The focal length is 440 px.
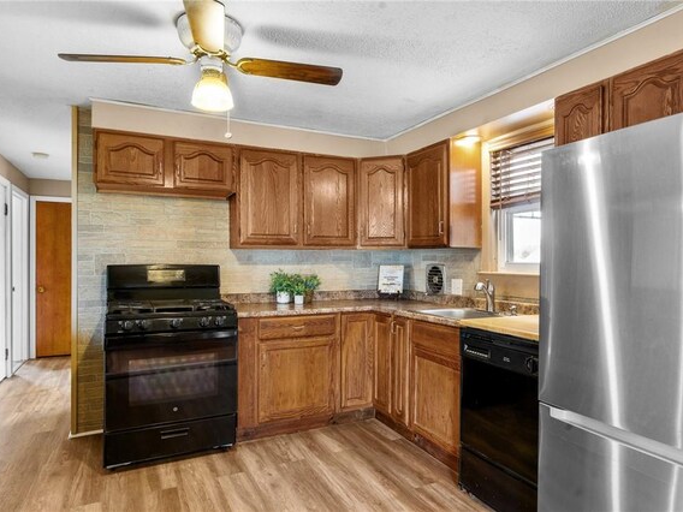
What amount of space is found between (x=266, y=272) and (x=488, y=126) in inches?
82.9

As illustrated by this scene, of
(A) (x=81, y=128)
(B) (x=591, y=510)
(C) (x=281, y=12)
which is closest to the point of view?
(B) (x=591, y=510)

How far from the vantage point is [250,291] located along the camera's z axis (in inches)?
147

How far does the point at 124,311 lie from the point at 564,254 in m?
2.53

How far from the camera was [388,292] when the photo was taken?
3995 millimetres

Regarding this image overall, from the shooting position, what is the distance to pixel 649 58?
78.8 inches

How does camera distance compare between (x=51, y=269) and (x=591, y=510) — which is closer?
(x=591, y=510)

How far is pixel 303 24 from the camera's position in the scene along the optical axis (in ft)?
6.88

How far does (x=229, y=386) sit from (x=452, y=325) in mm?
1538

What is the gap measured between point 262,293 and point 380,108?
1.78 meters

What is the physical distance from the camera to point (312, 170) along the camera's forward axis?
3.69 m

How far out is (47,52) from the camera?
2422 millimetres

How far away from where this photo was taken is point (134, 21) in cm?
208

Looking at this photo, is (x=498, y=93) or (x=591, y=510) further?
(x=498, y=93)

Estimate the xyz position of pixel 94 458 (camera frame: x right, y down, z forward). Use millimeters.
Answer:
(-1582, 1300, 2887)

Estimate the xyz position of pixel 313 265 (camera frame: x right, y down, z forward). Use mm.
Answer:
(-252, 81, 3982)

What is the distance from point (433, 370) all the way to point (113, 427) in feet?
6.50

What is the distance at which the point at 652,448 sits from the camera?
135 cm

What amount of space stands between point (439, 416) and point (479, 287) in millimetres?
869

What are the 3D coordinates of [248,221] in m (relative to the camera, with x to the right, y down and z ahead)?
(-0.72, -0.27, 3.45)

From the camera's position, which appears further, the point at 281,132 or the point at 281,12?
the point at 281,132

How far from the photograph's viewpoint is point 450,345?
2609 mm

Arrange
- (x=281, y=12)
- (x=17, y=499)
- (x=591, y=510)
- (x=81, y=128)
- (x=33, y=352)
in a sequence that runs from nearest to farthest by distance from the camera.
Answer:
(x=591, y=510), (x=281, y=12), (x=17, y=499), (x=81, y=128), (x=33, y=352)
